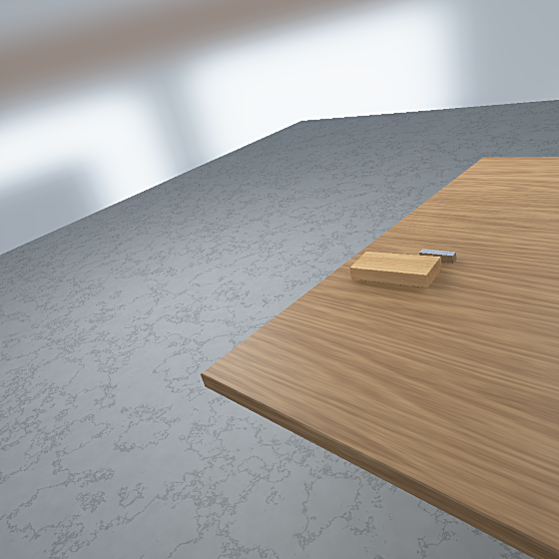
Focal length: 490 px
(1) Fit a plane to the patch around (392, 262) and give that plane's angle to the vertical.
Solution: ~90°.
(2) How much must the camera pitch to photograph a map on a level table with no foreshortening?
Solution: ~64°.
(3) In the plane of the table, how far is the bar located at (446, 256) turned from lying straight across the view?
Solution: ~39°.
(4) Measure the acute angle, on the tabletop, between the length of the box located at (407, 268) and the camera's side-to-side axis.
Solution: ~36°.
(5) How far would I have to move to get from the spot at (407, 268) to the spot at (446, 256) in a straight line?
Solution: ~9 cm.
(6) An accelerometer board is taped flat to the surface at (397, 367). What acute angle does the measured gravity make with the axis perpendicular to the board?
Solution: ~0°.
